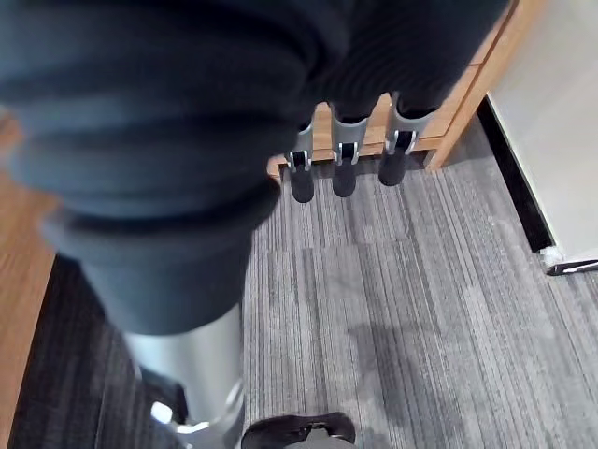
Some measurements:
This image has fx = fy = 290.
nearest to cam (pixel <402, 329>|pixel <426, 88>):
pixel <426, 88>
distance camera to pixel <535, 373>:
526 millimeters
closest between pixel <448, 27> and pixel <566, 284>:
pixel <448, 27>
distance from camera to pixel <377, 69>:
81 millimeters
